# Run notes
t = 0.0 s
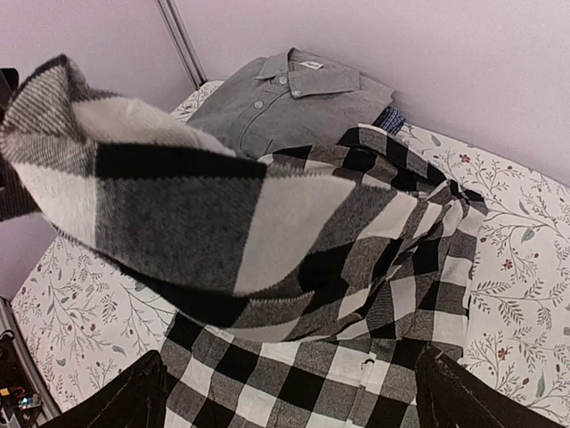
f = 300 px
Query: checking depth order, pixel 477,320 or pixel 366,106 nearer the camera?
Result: I'd say pixel 477,320.
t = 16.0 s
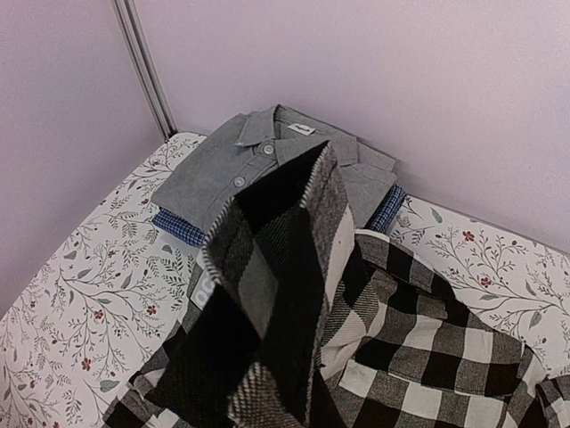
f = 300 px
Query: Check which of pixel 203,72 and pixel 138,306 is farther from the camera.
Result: Pixel 203,72 lies farther out.
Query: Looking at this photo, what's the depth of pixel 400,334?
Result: The depth is 28.5 cm.
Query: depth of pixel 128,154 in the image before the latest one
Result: 5.4 cm, roughly.
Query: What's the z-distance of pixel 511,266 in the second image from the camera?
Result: I'd say 34.0 cm.
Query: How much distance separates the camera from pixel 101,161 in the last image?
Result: Somewhere near 54.7 cm.
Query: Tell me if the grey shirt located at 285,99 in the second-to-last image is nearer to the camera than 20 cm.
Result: no
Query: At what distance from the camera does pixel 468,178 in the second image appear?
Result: The camera is 37.8 cm from pixel 468,178 in the second image.
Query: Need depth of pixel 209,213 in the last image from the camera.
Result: Looks like 31.9 cm.
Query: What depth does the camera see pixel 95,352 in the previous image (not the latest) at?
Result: I'd say 34.9 cm.
